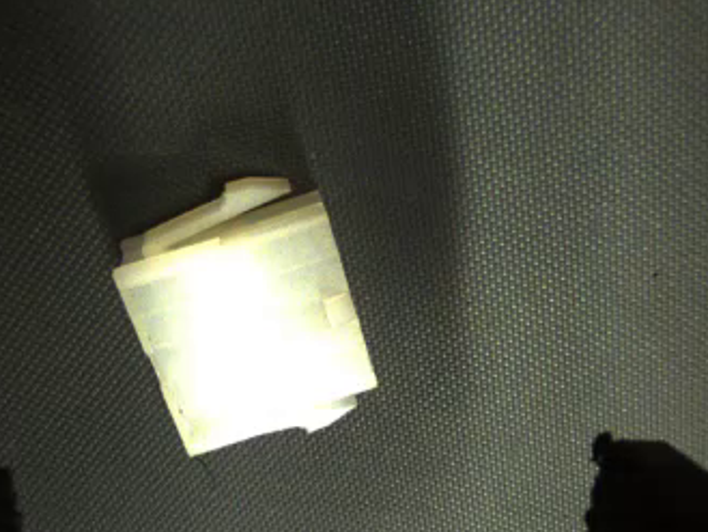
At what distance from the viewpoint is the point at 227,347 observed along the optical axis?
0.158 meters

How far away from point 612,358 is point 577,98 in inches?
1.41

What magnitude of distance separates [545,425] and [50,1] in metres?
0.084

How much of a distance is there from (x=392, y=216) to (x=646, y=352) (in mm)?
40

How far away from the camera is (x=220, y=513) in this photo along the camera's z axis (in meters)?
0.177

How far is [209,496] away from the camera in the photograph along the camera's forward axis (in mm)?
176

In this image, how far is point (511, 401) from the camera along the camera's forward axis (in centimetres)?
17.5

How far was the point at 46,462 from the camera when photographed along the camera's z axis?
0.171m

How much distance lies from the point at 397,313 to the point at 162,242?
1.26 inches

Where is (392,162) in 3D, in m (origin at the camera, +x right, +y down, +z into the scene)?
(0.005, -0.013, 0.161)

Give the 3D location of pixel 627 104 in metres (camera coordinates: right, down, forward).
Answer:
(0.033, -0.019, 0.161)

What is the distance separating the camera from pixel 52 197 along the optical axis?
0.158 meters

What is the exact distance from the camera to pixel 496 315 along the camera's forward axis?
170 millimetres

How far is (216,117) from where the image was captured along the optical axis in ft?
0.512

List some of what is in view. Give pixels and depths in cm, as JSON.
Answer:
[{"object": "white terminal", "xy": [246, 326], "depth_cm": 15.8}]
